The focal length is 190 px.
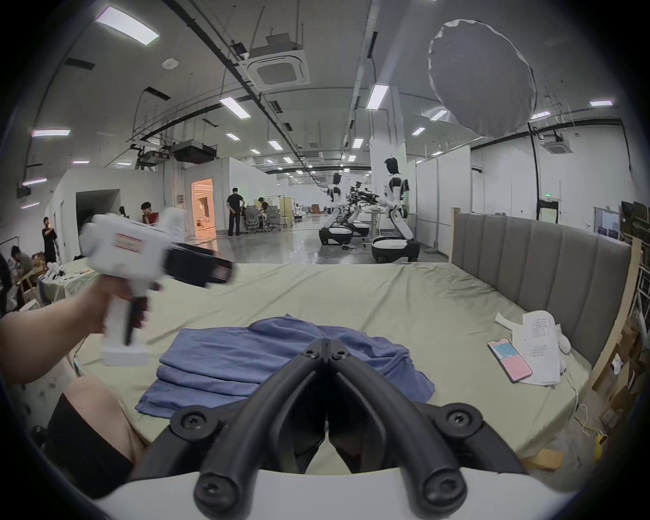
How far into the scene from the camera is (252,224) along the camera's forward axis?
22.763 ft

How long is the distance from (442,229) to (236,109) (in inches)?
208.96

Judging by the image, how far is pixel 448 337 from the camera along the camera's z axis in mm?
456

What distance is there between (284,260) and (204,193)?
6396 millimetres

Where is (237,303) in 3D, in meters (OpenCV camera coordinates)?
(-0.347, 0.172, 0.703)

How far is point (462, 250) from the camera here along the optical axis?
0.996 m

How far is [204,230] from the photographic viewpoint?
7346 mm

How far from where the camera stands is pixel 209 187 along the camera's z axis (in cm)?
684.0

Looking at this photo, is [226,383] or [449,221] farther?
[449,221]

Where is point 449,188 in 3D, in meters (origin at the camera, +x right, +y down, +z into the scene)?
(2.075, -1.191, 2.641)

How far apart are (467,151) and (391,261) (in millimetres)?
2003

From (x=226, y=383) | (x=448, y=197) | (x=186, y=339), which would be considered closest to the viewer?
(x=226, y=383)

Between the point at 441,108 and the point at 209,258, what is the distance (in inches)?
369.41

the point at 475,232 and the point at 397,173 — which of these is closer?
the point at 475,232

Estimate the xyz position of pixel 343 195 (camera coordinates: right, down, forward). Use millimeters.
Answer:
(395, -1399, 4030)

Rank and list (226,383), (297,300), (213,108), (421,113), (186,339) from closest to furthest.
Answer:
1. (226,383)
2. (186,339)
3. (297,300)
4. (213,108)
5. (421,113)

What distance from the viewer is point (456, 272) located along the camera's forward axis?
0.971 m

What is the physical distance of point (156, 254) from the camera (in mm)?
179

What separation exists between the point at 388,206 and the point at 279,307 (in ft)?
7.485

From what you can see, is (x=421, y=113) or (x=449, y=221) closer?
(x=449, y=221)

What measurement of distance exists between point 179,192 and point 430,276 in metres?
9.040

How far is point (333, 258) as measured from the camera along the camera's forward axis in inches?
131.65

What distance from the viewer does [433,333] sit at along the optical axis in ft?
1.587
